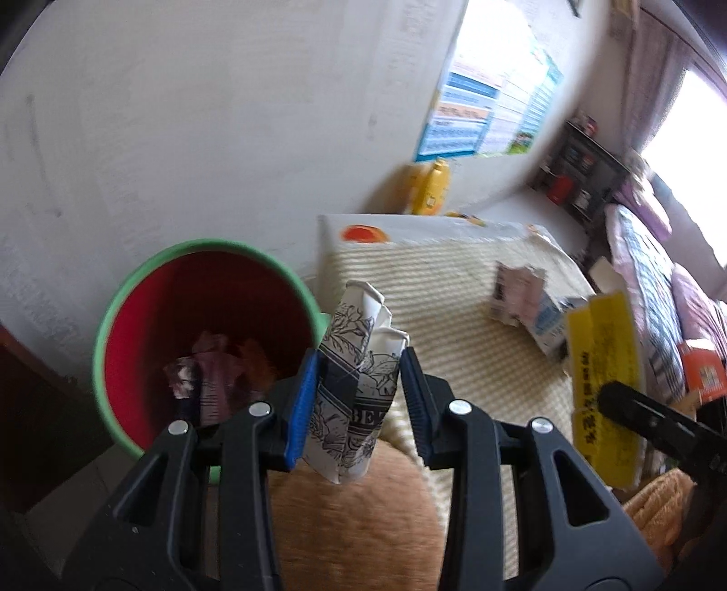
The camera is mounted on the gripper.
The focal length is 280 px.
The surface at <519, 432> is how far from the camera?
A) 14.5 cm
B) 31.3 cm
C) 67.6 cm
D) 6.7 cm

D

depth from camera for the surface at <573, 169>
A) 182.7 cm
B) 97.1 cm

A

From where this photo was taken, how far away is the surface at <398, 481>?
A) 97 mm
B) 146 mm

B

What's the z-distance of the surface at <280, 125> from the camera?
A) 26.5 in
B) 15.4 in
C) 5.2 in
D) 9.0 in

B

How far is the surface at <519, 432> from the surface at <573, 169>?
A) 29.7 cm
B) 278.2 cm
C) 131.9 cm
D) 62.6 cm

B

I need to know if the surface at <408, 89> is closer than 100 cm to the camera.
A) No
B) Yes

B

